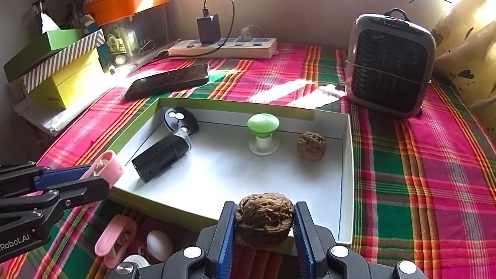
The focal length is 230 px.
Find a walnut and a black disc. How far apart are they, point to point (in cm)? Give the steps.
Walnut: at (312, 144), depth ≈ 21.9 cm
Black disc: at (180, 120), depth ≈ 26.5 cm
Gap in the image plane ≈ 15.2 cm
Depth gap = 26.5 - 21.9 = 4.6 cm
Total distance = √(gap in the image plane² + depth gap²) = √(15.2² + 4.6²) = 15.9 cm
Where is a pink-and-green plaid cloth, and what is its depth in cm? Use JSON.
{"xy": [432, 184], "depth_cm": 19.9}
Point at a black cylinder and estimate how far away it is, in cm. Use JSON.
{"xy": [163, 156], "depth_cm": 21.6}
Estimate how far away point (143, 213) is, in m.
0.184
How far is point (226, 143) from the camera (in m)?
0.256
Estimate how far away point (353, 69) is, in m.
0.273
